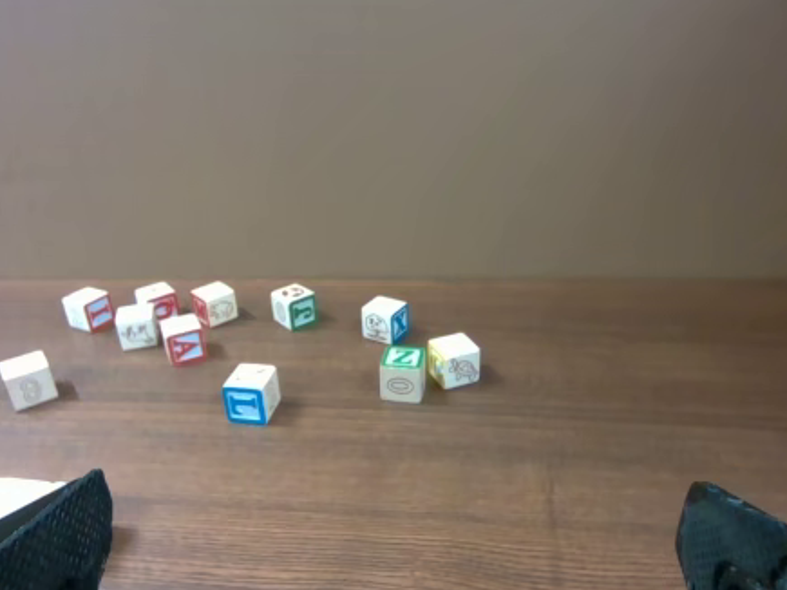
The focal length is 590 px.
Give your best guess for how wide the bird cube @ (250, 393) is. Report lengths in cm. Reply in plain English.
Answer: The estimated width of the bird cube @ (250, 393) is 3.9 cm.
How far into the scene is the bird cube @ (250, 393), counting from the camera? Report lengths in cm. Reply in plain English.
Answer: The bird cube @ (250, 393) is at a depth of 40.9 cm.
